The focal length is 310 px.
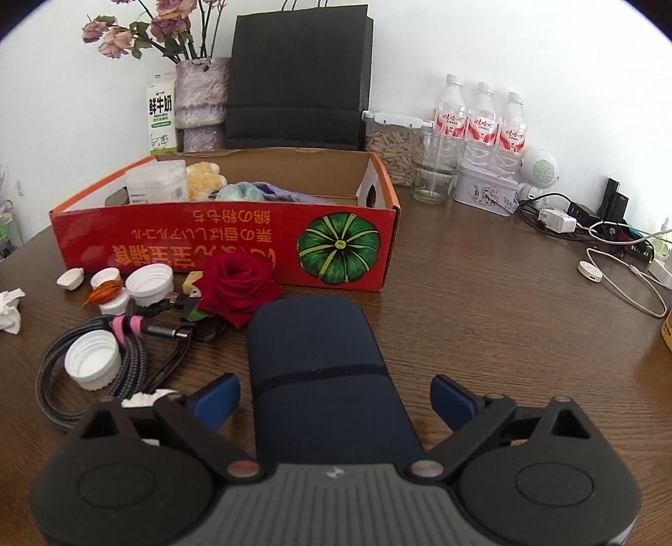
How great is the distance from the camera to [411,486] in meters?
0.050

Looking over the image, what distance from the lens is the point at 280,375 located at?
0.141 meters

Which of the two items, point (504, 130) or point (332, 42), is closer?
point (332, 42)

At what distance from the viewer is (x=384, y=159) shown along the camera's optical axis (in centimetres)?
49.3

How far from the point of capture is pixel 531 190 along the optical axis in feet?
1.645

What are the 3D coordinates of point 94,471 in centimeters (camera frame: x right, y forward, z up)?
(-5.0, 4.3, -3.5)

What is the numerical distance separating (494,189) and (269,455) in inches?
19.87

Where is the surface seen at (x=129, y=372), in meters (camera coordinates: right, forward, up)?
(-0.119, 0.147, -0.040)

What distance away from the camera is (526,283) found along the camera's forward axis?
28.7 cm

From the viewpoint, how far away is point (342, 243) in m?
0.221

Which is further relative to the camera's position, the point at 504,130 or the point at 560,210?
the point at 560,210

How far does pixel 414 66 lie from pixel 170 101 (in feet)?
1.671

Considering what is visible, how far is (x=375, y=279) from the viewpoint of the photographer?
0.241m

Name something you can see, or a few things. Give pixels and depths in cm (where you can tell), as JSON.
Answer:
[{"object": "navy pouch", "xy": [319, 352], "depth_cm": 15.3}, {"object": "coiled braided cable", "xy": [139, 370]}, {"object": "red cardboard box", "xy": [227, 239], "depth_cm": 21.9}]

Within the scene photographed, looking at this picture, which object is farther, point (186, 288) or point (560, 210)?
point (560, 210)

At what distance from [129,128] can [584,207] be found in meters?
1.163

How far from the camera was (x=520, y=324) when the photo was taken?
23.2cm

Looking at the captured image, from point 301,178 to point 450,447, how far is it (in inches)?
16.09
